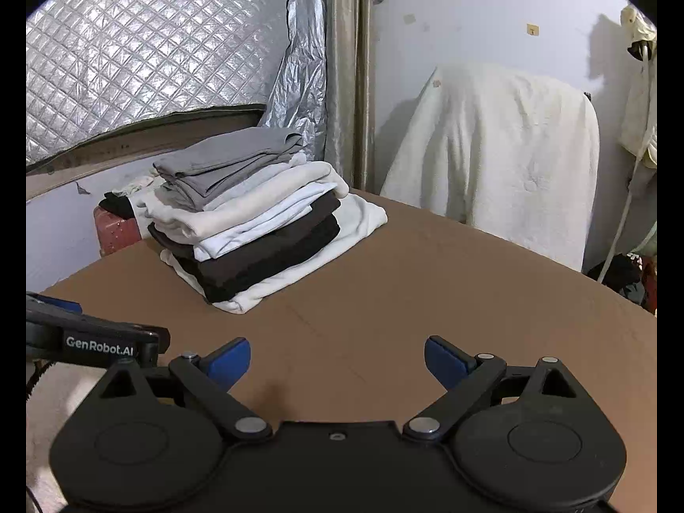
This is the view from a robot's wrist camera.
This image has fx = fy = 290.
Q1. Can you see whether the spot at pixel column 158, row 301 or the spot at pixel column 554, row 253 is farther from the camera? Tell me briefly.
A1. Farther: the spot at pixel column 554, row 253

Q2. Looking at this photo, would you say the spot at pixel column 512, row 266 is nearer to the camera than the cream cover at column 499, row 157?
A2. yes

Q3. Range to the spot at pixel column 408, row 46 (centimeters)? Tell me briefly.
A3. Approximately 115.4 cm.

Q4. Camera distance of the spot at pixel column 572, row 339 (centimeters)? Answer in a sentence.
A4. It's roughly 43.8 cm from the lens.

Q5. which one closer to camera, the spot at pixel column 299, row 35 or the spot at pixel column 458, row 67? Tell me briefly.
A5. Closer: the spot at pixel column 458, row 67

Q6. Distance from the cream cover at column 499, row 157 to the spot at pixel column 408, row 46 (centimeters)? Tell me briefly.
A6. Looks like 88.2 cm.

